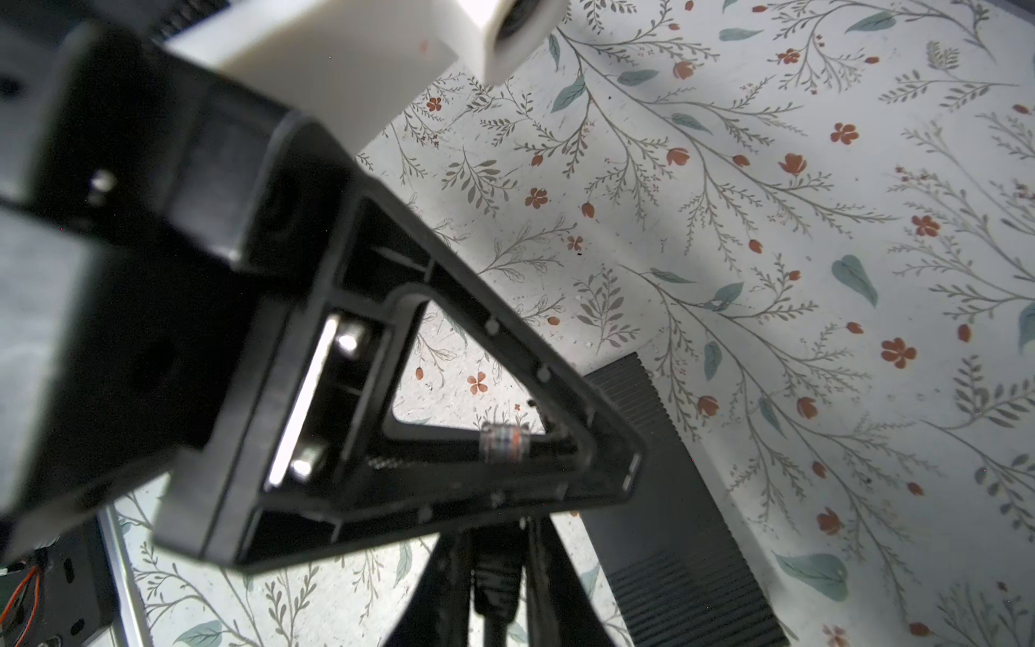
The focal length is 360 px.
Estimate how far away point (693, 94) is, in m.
0.276
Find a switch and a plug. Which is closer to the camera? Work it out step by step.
Switch: at (672, 532), depth ≈ 18.2 cm
Plug: at (505, 443), depth ≈ 9.0 cm
Comparison: 9.0 < 18.2
Closer to the camera: plug
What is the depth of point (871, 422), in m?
0.203
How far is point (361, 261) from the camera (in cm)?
6.2
